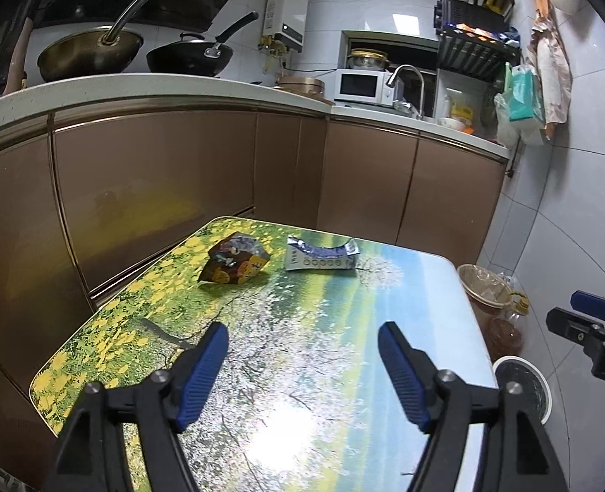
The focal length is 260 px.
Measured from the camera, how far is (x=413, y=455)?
0.164 metres

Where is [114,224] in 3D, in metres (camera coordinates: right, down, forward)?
(-0.350, -0.044, 0.377)

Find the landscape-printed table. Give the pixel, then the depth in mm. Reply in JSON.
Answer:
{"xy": [307, 350], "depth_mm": 287}

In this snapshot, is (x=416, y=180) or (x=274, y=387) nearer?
(x=274, y=387)

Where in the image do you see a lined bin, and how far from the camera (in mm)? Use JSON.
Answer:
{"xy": [483, 282], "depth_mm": 850}

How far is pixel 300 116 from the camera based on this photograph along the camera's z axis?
90.3 cm

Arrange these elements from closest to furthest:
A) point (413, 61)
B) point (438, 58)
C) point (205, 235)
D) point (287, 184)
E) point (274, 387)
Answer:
point (274, 387), point (205, 235), point (287, 184), point (438, 58), point (413, 61)

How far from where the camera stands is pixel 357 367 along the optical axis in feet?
0.876

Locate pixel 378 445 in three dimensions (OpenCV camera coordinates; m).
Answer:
(0.072, 0.188, 0.179)

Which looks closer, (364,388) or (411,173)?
(364,388)

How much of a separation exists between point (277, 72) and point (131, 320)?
1.795 m

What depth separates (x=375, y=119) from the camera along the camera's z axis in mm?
1049

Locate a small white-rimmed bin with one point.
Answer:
[522,387]

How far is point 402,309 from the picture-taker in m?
0.364

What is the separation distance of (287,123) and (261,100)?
19.1 cm

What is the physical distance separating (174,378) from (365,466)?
0.204 m

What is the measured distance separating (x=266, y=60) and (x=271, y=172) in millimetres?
1110

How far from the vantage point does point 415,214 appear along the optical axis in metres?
1.149

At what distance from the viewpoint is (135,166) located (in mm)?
386

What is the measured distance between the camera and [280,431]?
191 mm
